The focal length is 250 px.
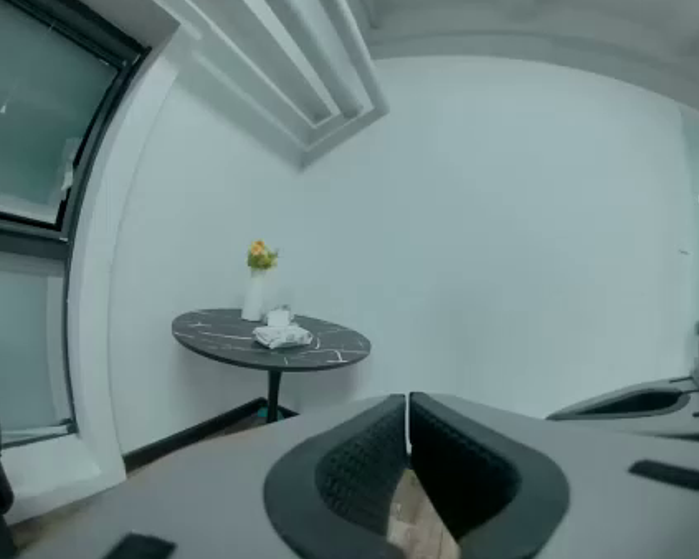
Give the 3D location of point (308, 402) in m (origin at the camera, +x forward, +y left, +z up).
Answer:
(1.474, 0.274, -0.752)

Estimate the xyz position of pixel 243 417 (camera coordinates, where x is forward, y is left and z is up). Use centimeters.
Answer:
(149.5, 71.1, -87.4)

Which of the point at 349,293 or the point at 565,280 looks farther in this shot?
the point at 349,293

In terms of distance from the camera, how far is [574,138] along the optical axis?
0.878 meters

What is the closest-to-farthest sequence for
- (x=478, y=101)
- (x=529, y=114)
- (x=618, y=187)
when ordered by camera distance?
(x=618, y=187)
(x=529, y=114)
(x=478, y=101)

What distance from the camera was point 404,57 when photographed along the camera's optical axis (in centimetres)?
135.9

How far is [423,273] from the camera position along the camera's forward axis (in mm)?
1211

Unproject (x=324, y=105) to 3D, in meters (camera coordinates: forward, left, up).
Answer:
(1.470, 0.205, 1.134)

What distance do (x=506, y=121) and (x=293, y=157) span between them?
1.300 meters

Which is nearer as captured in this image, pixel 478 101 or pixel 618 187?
pixel 618 187

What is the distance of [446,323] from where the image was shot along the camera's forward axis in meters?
1.145

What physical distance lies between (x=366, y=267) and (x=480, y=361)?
77.0cm

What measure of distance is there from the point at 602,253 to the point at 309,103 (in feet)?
6.305

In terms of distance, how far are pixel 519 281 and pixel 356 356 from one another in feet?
2.727

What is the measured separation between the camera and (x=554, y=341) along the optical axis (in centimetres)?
90.6

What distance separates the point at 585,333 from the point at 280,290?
1.733 m

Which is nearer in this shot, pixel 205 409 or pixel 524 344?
pixel 524 344

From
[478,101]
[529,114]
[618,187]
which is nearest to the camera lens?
[618,187]

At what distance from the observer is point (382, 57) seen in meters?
1.415

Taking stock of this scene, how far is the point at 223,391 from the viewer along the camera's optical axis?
1.349m

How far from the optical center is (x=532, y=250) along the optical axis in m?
0.976

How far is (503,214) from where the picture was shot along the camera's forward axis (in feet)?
3.442

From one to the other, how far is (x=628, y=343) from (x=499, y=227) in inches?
35.63
